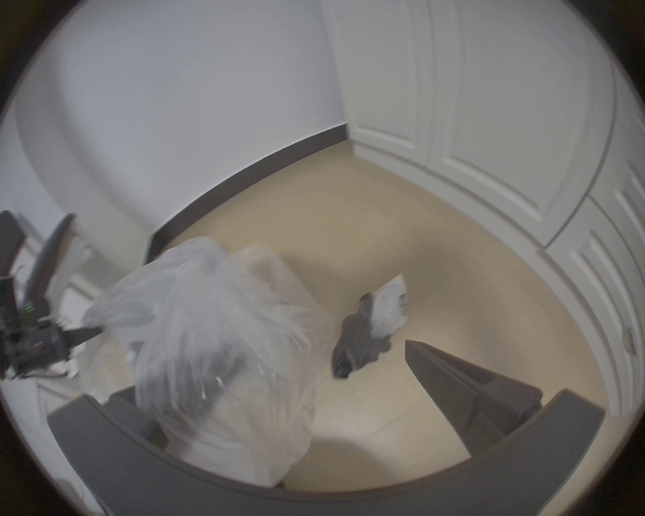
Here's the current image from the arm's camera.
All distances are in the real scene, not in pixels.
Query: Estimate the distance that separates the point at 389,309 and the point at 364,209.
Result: 0.348 m
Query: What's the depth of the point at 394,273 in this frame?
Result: 0.387 m
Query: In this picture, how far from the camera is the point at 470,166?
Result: 0.326 m
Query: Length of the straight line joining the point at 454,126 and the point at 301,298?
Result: 0.574 m
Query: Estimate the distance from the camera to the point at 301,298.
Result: 0.406 m
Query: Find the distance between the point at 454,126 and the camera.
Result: 0.294 m
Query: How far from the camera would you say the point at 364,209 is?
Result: 0.526 m
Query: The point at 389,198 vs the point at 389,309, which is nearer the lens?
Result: the point at 389,309
